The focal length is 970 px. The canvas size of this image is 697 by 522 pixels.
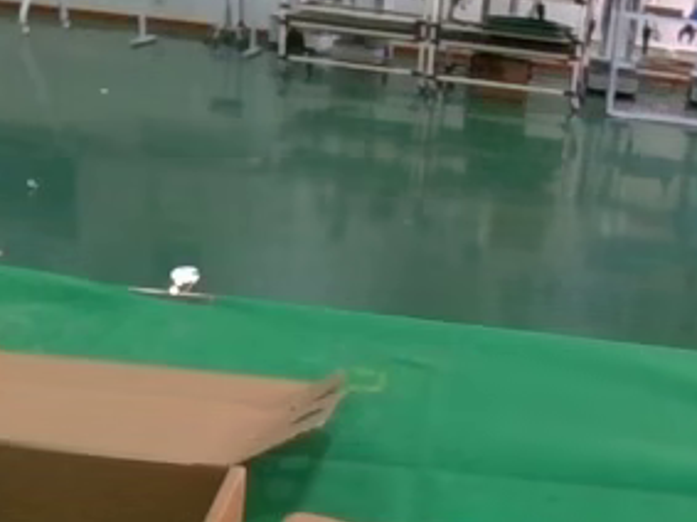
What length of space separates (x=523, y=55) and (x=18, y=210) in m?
3.794

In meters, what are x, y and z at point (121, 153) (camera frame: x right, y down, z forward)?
(-1.012, -0.479, 4.611)

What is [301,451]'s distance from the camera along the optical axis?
0.637m

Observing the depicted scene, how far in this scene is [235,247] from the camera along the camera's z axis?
351.9 centimetres

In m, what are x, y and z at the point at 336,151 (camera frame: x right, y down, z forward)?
(-0.050, -0.548, 4.984)

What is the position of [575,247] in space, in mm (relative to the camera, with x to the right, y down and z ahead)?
(912, -55, 3821)

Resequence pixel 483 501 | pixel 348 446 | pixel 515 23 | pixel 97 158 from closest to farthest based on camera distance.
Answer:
pixel 483 501
pixel 348 446
pixel 97 158
pixel 515 23

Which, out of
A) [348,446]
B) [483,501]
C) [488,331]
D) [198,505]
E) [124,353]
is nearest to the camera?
[198,505]

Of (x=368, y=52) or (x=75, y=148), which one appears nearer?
(x=75, y=148)

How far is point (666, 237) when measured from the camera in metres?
4.042

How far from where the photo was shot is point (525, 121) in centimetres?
601.3

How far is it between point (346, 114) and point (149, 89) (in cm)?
114.0

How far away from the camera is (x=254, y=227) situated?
3760 mm

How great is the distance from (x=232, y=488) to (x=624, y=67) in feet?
20.358

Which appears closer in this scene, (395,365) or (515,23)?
(395,365)

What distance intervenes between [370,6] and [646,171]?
2.488 metres

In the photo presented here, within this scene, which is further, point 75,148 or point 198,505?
point 75,148

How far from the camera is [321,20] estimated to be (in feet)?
21.935

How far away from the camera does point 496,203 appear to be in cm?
436.2

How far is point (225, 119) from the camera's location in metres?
5.371

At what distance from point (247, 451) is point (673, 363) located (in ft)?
1.400

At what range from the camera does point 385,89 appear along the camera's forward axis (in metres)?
6.514

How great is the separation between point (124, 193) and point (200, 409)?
3.487 metres
